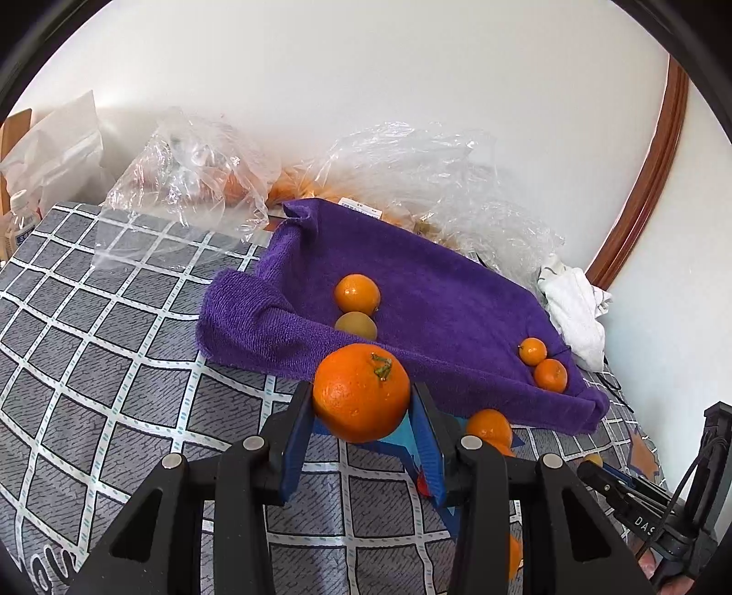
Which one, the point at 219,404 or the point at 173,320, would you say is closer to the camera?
the point at 219,404

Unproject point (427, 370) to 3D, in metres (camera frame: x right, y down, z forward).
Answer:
(0.039, 0.031, 0.162)

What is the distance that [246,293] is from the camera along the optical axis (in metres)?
0.138

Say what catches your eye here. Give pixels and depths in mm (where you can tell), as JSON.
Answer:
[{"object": "large orange", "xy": [361, 392], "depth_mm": 96}, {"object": "yellowish fruit", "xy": [356, 326]}]

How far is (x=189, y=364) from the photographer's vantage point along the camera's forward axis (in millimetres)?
132

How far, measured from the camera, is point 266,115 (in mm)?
324

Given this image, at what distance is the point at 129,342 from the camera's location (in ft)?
0.414

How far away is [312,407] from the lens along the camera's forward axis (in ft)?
0.332

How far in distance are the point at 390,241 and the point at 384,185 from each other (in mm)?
114

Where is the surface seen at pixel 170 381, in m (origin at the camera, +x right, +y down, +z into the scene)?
(-0.102, 0.034, 0.122)

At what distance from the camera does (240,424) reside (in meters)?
0.126

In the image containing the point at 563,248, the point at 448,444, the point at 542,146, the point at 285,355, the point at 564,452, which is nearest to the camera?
the point at 448,444

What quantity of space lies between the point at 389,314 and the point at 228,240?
15.7 cm

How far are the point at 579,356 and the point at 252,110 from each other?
0.619 m

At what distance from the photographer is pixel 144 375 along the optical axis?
0.390 feet

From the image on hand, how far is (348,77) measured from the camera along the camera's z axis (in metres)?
0.300

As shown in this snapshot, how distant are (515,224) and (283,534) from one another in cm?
48.1

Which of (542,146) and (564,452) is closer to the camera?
(564,452)
